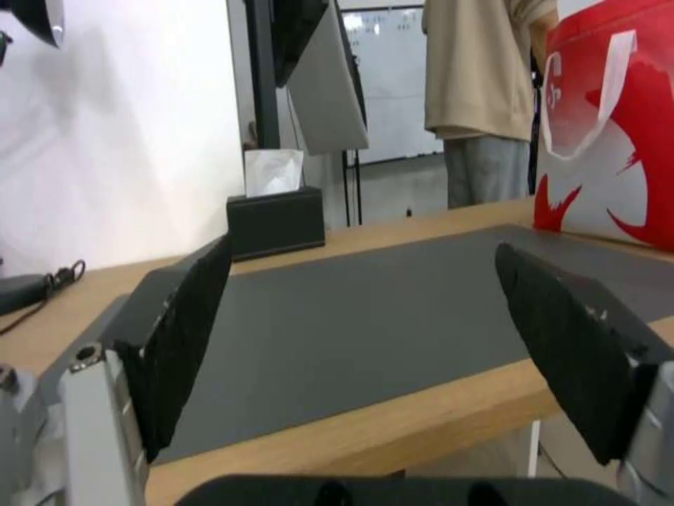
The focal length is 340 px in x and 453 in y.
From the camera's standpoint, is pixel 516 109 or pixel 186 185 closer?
pixel 186 185

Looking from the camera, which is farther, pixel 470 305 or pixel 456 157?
pixel 456 157

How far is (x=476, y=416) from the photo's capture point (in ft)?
0.899

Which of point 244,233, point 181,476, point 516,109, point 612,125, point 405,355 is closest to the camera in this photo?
point 181,476

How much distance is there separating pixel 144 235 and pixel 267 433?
2.236ft

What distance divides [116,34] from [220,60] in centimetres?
22.0

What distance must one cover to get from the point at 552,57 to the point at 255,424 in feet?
2.073

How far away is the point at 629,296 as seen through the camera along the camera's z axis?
0.407m

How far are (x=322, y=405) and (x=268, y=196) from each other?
0.487 metres

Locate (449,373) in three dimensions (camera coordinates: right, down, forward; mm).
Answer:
(105, 83, 318)

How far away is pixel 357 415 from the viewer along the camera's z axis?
11.08 inches

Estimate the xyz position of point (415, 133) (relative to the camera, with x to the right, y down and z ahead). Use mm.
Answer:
(747, -863, 3253)

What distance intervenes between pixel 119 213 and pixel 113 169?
7.7 centimetres

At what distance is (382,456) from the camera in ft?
0.839

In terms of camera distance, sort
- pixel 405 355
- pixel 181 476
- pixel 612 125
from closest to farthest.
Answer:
pixel 181 476, pixel 405 355, pixel 612 125

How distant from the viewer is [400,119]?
10.571 feet

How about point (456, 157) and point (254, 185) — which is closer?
point (254, 185)

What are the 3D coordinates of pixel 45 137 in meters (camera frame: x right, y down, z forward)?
(-0.633, -0.191, 0.733)

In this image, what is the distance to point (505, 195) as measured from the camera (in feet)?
4.143

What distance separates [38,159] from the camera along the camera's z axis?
2.413ft

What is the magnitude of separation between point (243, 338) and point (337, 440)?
19.6 cm

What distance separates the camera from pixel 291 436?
270mm

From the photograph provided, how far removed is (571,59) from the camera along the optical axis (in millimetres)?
539
